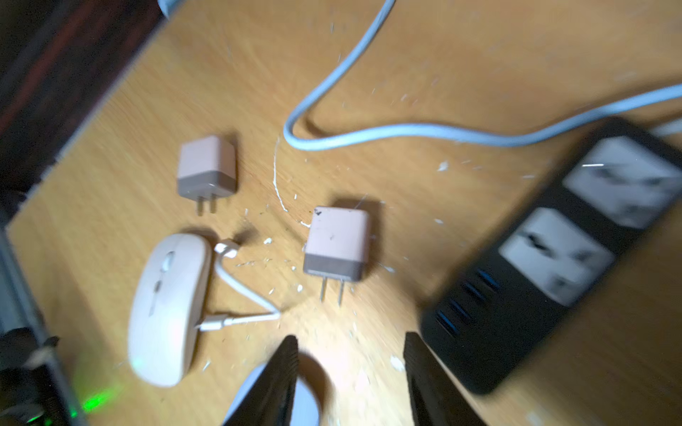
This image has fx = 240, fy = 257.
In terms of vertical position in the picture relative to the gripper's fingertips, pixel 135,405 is further down.
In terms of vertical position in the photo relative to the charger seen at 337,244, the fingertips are further down.
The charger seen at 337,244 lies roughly 7 cm from the fingertips.
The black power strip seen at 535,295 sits 9 cm from the gripper's fingertips.
